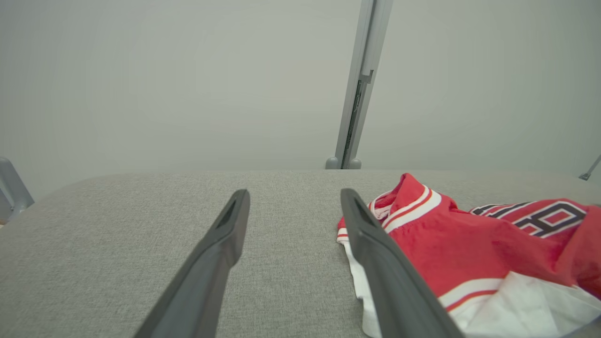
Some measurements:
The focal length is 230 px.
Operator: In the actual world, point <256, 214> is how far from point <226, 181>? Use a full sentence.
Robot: In the real scene, point <256, 214> and point <226, 181> are separated by 10.2 cm, point to point.
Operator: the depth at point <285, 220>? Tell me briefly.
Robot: The camera depth at point <285, 220> is 27.2 cm.
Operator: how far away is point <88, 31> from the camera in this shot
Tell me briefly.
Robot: The image puts point <88, 31> at a depth of 48.6 cm.
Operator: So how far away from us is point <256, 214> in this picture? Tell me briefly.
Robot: Looking through the camera, point <256, 214> is about 28.1 cm away.
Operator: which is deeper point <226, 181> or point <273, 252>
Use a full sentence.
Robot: Between point <226, 181> and point <273, 252>, the one lying at greater depth is point <226, 181>.
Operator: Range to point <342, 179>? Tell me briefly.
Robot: The camera is separated from point <342, 179> by 38.5 cm.
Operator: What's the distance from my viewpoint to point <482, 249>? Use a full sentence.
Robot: The distance between the camera and point <482, 249> comes out to 18.5 cm.
